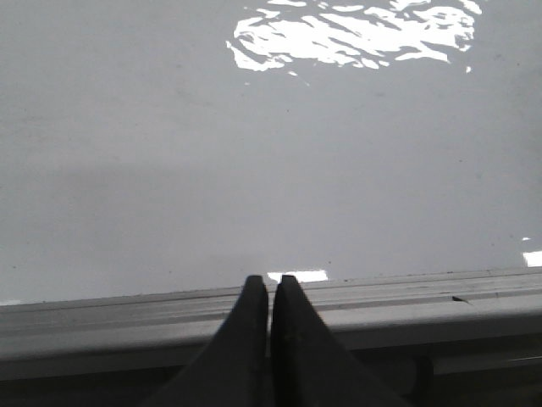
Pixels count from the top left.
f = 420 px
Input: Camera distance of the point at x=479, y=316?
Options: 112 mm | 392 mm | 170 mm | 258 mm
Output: 170 mm
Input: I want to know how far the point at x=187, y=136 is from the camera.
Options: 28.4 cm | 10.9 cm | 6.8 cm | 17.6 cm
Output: 17.6 cm
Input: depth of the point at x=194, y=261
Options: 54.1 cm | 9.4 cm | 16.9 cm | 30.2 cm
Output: 16.9 cm
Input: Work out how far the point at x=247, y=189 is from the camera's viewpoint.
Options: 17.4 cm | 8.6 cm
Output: 17.4 cm
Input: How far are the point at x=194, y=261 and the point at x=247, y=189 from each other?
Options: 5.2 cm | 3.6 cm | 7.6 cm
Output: 3.6 cm
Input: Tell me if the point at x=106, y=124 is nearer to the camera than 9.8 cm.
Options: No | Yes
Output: No
